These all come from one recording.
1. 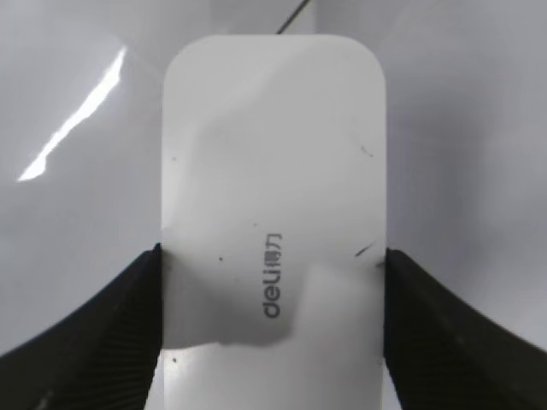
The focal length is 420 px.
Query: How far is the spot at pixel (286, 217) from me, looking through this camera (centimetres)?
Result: 11.2
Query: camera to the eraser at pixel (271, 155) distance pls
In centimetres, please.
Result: 11.2
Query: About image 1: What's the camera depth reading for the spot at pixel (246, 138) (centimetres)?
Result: 11.3
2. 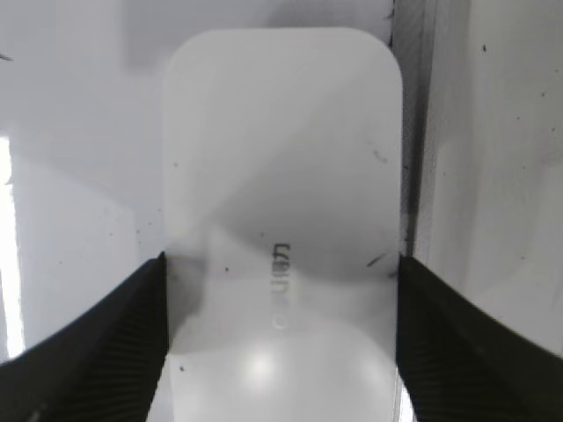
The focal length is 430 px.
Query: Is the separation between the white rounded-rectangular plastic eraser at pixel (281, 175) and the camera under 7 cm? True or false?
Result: False.
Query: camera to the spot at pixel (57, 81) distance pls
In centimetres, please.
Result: 15.7
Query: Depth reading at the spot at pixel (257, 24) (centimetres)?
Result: 15.1
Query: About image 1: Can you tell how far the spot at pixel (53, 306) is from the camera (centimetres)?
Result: 25.6
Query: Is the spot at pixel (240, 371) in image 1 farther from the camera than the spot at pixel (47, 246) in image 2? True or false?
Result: False.
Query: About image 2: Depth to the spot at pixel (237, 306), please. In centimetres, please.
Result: 10.9
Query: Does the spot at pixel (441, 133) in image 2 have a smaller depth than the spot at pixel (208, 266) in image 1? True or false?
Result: False.
